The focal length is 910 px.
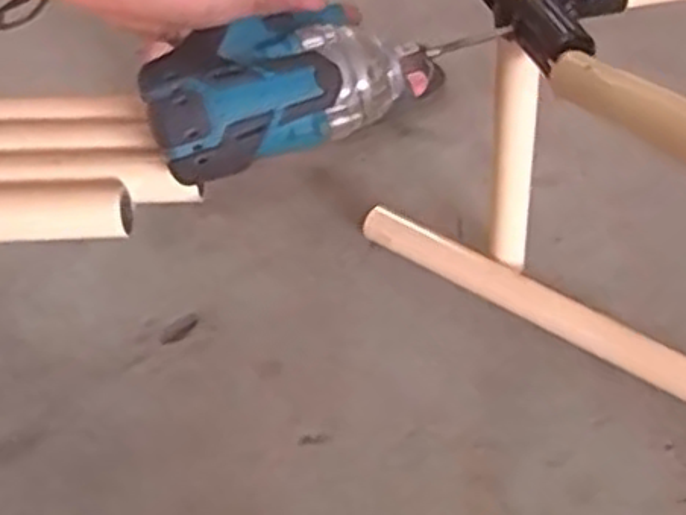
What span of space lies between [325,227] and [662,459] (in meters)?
0.317

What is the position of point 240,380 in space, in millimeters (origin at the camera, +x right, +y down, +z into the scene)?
(-66, 83, 629)

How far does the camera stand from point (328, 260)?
2.299 ft

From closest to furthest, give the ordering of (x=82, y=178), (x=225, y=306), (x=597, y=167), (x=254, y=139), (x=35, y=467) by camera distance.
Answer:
(x=254, y=139) → (x=82, y=178) → (x=35, y=467) → (x=225, y=306) → (x=597, y=167)

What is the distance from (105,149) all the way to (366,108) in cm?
14.9

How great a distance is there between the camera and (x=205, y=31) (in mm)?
482

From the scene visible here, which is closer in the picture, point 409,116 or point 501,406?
point 501,406

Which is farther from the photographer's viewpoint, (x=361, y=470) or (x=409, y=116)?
(x=409, y=116)

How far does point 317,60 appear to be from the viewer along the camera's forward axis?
1.565 feet

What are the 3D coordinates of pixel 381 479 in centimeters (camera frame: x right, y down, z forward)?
(2.4, 13.7, 56.2)

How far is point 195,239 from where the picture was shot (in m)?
0.737

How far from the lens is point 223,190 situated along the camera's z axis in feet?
2.537

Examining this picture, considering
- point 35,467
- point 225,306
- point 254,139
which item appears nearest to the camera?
point 254,139

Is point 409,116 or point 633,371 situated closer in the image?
point 633,371

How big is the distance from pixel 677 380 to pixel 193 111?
353mm

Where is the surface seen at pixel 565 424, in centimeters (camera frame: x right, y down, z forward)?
(14.5, 11.0, 57.8)

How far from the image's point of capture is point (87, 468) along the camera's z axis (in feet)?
1.907

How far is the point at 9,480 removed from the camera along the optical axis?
0.579 metres

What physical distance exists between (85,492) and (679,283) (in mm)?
446

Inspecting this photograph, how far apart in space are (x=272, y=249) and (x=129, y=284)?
0.105 m

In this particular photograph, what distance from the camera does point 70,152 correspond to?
53.9cm

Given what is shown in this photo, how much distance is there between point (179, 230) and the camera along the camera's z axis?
2.442 ft

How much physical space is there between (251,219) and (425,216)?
0.455 ft
